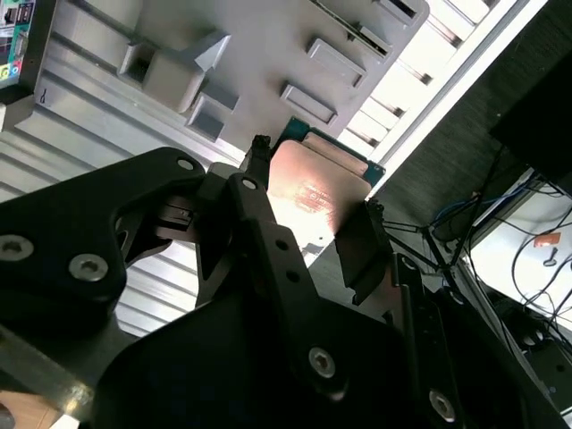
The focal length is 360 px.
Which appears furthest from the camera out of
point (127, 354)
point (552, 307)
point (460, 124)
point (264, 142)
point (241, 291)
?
point (552, 307)

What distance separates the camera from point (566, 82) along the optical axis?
105.6 cm

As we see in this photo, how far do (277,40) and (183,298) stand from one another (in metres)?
0.373

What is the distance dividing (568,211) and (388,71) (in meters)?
1.292

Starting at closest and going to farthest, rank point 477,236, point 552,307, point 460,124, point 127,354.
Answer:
point 127,354 < point 460,124 < point 477,236 < point 552,307

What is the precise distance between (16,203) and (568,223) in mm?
1629

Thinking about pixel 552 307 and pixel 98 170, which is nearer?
pixel 98 170

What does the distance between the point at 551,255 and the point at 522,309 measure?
1.226ft

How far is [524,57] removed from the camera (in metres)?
1.099

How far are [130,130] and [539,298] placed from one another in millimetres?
1752

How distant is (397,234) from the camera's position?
1396mm

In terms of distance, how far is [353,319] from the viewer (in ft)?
0.280

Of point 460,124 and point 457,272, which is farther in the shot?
point 460,124

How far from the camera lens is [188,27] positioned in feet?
1.047

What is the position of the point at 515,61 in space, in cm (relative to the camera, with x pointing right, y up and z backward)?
(72.9, 47.9, -110.7)

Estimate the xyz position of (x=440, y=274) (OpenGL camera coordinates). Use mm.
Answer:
(505, -201, -1145)

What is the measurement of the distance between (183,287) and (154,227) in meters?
0.430

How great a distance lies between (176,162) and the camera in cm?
10.4

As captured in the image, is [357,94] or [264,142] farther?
[357,94]

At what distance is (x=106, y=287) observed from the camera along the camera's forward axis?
6.2 centimetres

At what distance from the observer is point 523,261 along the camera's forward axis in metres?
1.386

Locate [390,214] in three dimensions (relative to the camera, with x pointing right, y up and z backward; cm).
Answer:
(43.3, -0.8, -145.5)

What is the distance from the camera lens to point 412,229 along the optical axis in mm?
1374
